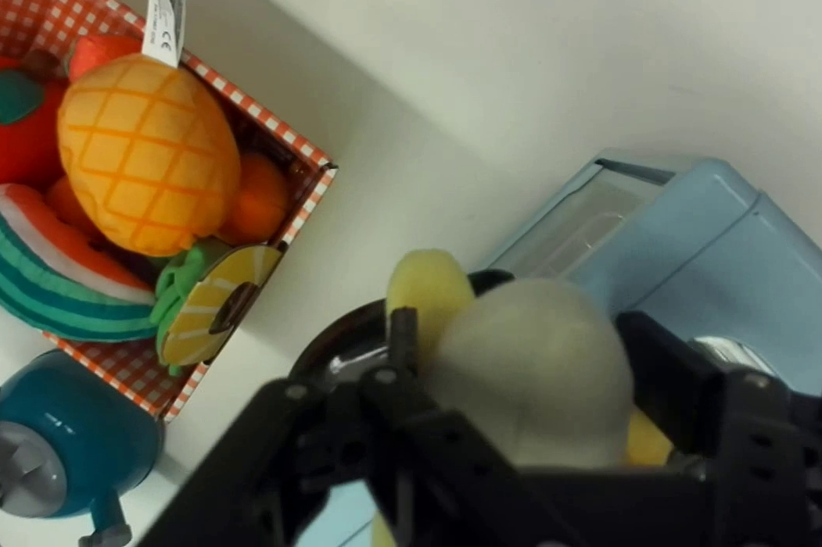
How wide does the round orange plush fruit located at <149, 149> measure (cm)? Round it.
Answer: 8 centimetres wide.
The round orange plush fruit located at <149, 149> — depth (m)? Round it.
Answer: The depth is 0.26 metres.
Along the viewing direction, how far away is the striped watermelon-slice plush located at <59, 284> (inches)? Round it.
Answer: 12 inches or so.
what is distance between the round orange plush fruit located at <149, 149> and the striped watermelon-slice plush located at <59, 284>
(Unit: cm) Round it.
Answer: Around 9 centimetres.
